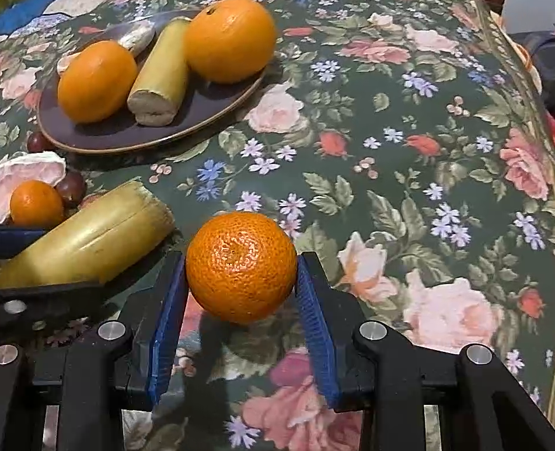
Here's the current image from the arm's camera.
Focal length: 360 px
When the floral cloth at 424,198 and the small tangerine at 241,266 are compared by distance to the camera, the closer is the small tangerine.
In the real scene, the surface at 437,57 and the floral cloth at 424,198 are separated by 16.0 cm, point to point.
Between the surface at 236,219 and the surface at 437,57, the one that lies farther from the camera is the surface at 437,57.
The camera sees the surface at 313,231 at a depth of 18.1 cm.
